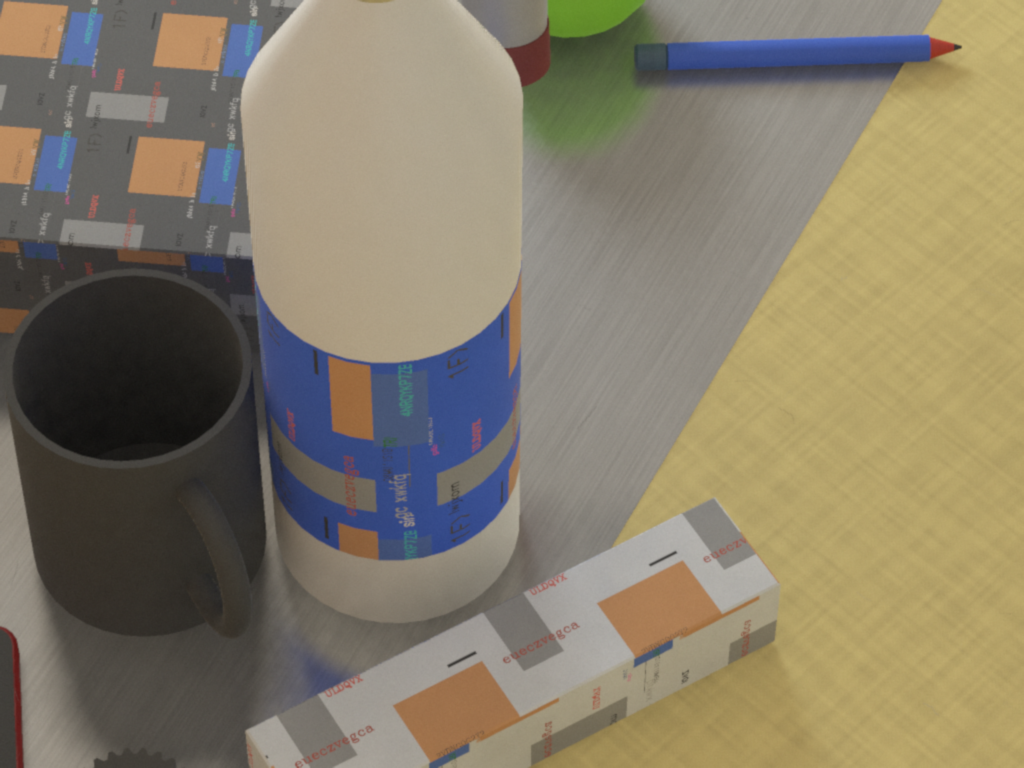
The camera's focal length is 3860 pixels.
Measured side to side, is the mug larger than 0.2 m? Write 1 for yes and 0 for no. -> 0
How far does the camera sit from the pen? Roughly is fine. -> The camera is 1.5 m from the pen.
